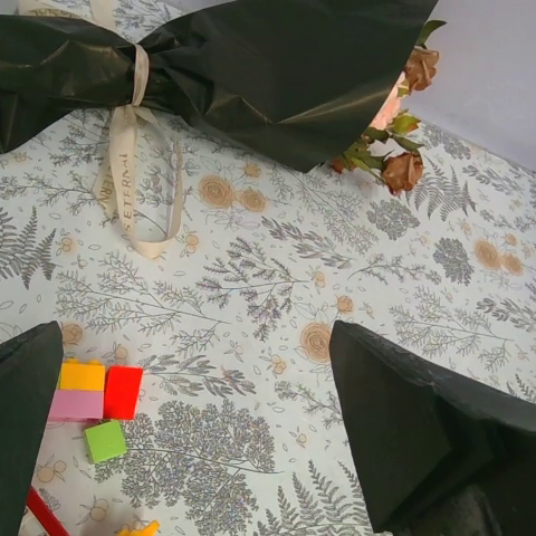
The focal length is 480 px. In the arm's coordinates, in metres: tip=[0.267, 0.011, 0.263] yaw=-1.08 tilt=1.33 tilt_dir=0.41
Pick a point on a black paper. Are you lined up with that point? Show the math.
Black paper: pixel (277, 69)
Spot straight below the gripper: (98, 428)
Gap right in the picture: about 0.133 m
Gap up in the picture: about 0.329 m
Picture right, in the arm's axes = (cos(yaw), sin(yaw)) = (cos(-1.08), sin(-1.08)) = (0.471, -0.882)
Picture up, in the arm's axes = (-sin(yaw), cos(yaw)) = (0.882, 0.471)
Move = gap right * picture right + gap up * picture up = 0.133 * (0.471, -0.882) + 0.329 * (0.882, 0.471) = (0.353, 0.038) m
Target = tip + move = (0.267, 0.011) + (0.353, 0.038) = (0.620, 0.049) m
Length of the move = sqrt(0.353^2 + 0.038^2) = 0.355 m
Lined up (within 0.02 m)? 0.355 >= 0.02, so no
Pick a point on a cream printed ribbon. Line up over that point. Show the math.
Cream printed ribbon: pixel (115, 183)
Spot straight below the gripper: (98, 428)
Gap right in the picture: about -0.005 m (measured in the arm's xy plane; from this camera angle, the point appears right of the landing spot)
Gap up in the picture: about 0.205 m
Picture right, in the arm's axes = (cos(yaw), sin(yaw)) = (cos(-1.08), sin(-1.08)) = (0.471, -0.882)
Picture up, in the arm's axes = (-sin(yaw), cos(yaw)) = (0.882, 0.471)
Move = gap right * picture right + gap up * picture up = -0.005 * (0.471, -0.882) + 0.205 * (0.882, 0.471) = (0.178, 0.101) m
Target = tip + move = (0.267, 0.011) + (0.178, 0.101) = (0.445, 0.112) m
Length of the move = sqrt(0.178^2 + 0.101^2) = 0.205 m
Lined up before moving (within 0.02 m)? 0.205 >= 0.02, so no
